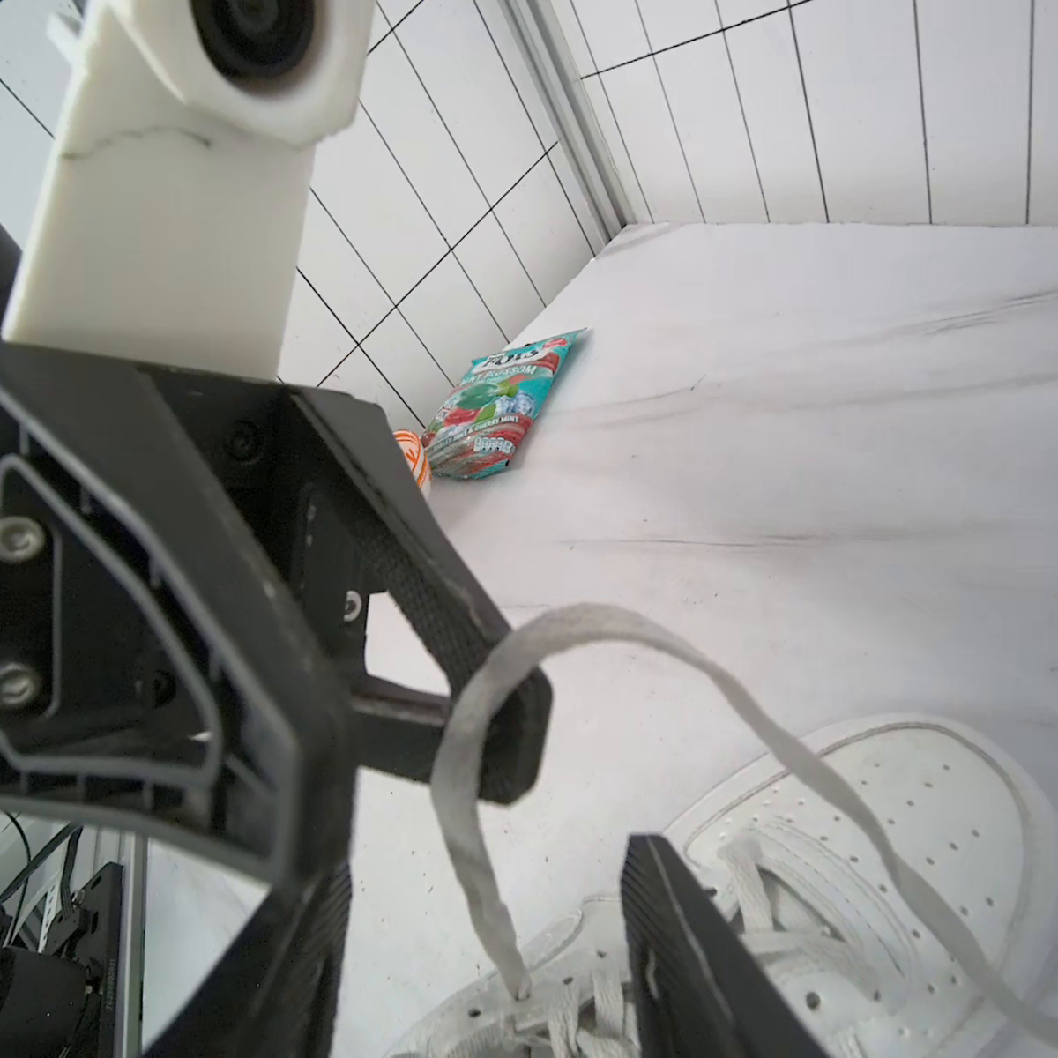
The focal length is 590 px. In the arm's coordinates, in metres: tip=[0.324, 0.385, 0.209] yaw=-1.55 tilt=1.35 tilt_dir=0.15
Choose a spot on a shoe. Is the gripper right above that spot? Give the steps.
Shoe: at (786, 865)
Where the gripper would land: (487, 866)
Gap right in the picture: about 0.033 m
Gap up in the picture: about 0.033 m
Picture right, in the arm's axes = (cos(yaw), sin(yaw)) = (cos(-1.55), sin(-1.55)) = (0.021, -1.000)
Picture up, in the arm's axes = (-sin(yaw), cos(yaw)) = (1.000, 0.021)
Move = gap right * picture right + gap up * picture up = 0.033 * (0.021, -1.000) + 0.033 * (1.000, 0.021) = (0.034, -0.032) m
Target = tip + move = (0.324, 0.385) + (0.034, -0.032) = (0.358, 0.353) m
Distance to move = sqrt(0.034^2 + (-0.032)^2) = 0.047 m
Lined up (within 0.02 m)? 0.047 >= 0.02, so no
